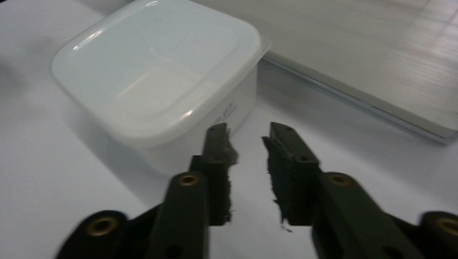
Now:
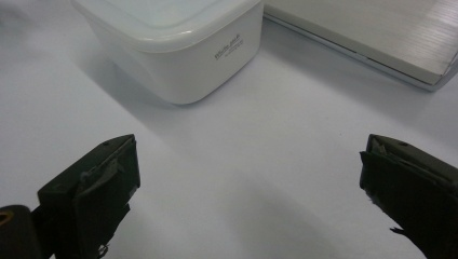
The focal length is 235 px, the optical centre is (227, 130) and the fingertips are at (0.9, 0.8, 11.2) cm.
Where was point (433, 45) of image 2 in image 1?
[444, 91]
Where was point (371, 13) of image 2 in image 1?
[373, 52]
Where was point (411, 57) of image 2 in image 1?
[420, 108]
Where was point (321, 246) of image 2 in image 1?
out of view
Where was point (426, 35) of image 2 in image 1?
[435, 78]
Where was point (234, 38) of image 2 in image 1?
[228, 107]
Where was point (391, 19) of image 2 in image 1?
[396, 60]
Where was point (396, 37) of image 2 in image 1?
[403, 82]
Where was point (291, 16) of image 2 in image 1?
[289, 61]
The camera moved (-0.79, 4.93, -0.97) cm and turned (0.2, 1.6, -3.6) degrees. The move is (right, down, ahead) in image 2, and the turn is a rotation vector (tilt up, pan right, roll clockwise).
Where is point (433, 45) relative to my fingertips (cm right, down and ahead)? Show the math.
In image 1: (444, 91)
Lens distortion: small
Without the rotation = (444, 91) rotated by (-0.2, -1.6, 3.6) degrees = (434, 106)
Parallax in y = 106 - 45 = 61 px
Pixels from centre = 106 - 130 = -24 px
Depth = (focal length × move down - pixels from centre × move ahead) / parallax = (235 × 4.93 - (-24) × (-0.97)) / 61 = (1158.55 - 23.28) / 61 = 1135.27 / 61 = 18.6 cm
Right of the camera = (x - centre x) × depth / focal length = (433 - 227) × 18.6 / 235 = 16.3 cm
Down from the camera = (y - centre y) × depth / focal length = (45 - 130) × 18.6 / 235 = -6.7 cm
Offset = (right, down, depth) - fingertips = (16.3, -6.7, 18.6) - (0.9, 0.8, 11.2) = (15.4, -7.5, 7.4) cm
Between the fingers? no
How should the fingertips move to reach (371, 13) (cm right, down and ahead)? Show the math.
In image 1: (373, 52)
Lens distortion: small
Without the rotation = (373, 52) rotated by (-0.2, -1.6, 3.6) degrees = (368, 63)
Parallax in y = 63 - 13 = 50 px
Pixels from centre = 63 - 130 = -67 px
Depth = (focal length × move down - pixels from centre × move ahead) / parallax = (235 × 4.93 - (-67) × (-0.97)) / 50 = (1158.55 - 64.99) / 50 = 1093.56 / 50 = 21.9 cm
Right of the camera = (x - centre x) × depth / focal length = (371 - 227) × 21.9 / 235 = 13.4 cm
Down from the camera = (y - centre y) × depth / focal length = (13 - 130) × 21.9 / 235 = -10.9 cm
Offset = (right, down, depth) - fingertips = (13.4, -10.9, 21.9) - (0.9, 0.8, 11.2) = (12.5, -11.7, 10.7) cm
Between the fingers? no
